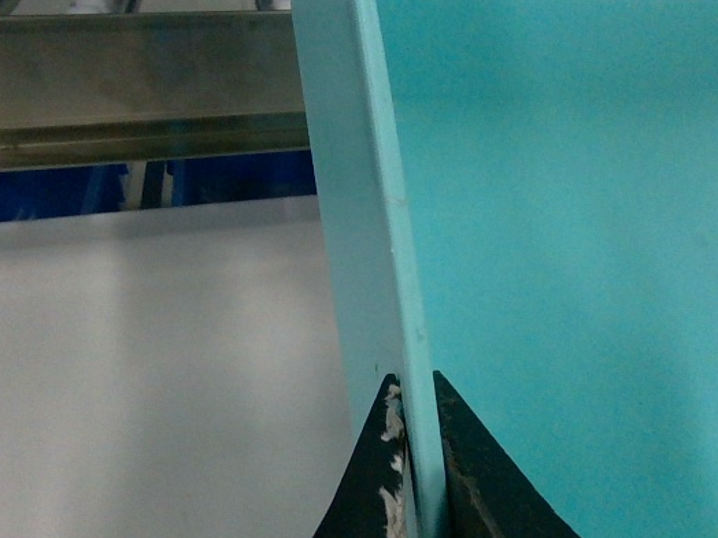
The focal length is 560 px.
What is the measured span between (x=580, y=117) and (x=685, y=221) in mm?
62

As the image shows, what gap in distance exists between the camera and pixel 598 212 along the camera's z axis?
0.218m

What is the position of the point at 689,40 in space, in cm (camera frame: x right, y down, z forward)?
(15.0, -10.4, 25.0)

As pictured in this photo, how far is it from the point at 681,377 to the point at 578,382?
1.78 inches

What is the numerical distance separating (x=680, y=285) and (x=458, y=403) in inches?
7.02

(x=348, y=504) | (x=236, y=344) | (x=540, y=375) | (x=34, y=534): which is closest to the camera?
(x=348, y=504)

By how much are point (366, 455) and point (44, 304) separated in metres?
0.397

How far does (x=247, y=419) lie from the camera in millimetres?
364

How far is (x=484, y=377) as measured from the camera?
0.190 metres

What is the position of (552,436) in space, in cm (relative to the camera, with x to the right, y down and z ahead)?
(6.7, 5.8, 19.2)

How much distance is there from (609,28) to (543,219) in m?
0.099

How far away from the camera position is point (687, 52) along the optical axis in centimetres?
24.8

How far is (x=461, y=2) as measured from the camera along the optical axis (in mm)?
224

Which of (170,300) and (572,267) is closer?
(572,267)

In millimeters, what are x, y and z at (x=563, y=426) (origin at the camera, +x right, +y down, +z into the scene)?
(72, 55, 194)

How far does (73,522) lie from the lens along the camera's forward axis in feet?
1.043

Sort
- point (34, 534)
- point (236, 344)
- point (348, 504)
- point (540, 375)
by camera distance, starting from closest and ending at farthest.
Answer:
point (348, 504) → point (540, 375) → point (34, 534) → point (236, 344)

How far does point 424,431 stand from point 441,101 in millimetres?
160

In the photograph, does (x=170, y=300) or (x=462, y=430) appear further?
(x=170, y=300)

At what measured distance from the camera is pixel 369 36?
3.28 inches

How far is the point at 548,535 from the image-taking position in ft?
0.211

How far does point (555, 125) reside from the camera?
22.2 cm

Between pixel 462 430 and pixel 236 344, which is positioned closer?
pixel 462 430
